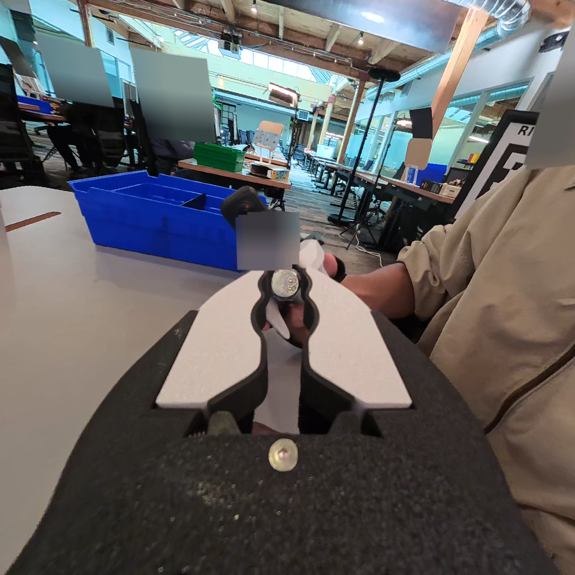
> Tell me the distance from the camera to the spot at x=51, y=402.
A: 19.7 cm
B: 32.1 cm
A
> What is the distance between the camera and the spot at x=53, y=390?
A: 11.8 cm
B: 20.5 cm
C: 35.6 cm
B
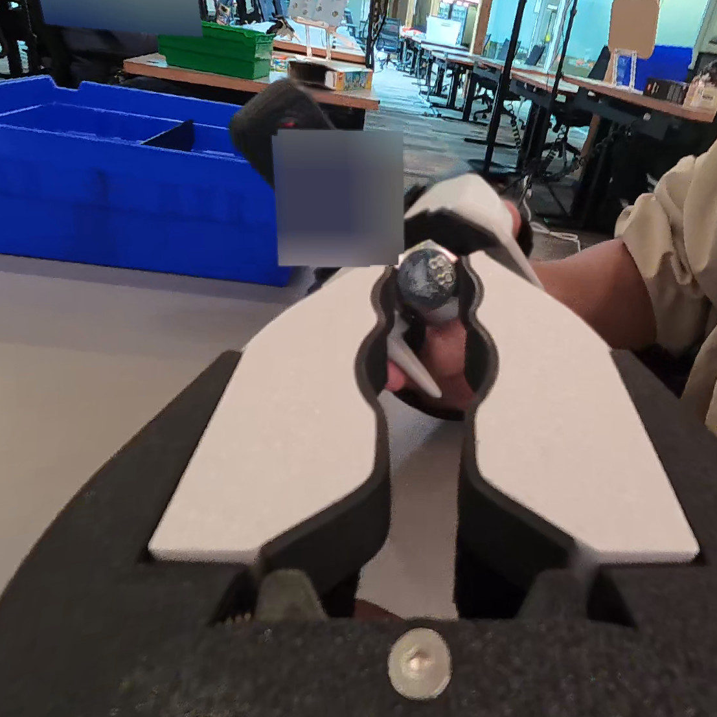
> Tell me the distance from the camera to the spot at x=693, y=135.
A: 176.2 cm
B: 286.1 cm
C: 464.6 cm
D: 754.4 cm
A
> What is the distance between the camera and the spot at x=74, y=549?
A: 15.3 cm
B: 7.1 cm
B
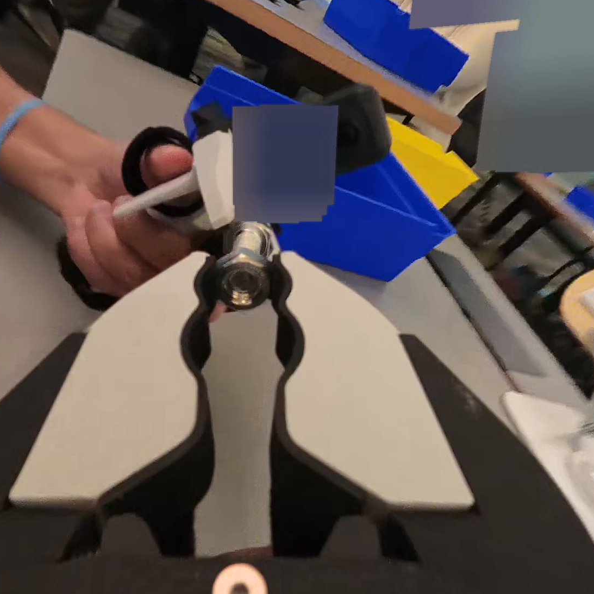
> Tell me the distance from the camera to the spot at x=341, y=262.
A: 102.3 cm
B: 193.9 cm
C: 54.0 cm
C
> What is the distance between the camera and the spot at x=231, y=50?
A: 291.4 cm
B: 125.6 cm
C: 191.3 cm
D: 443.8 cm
A
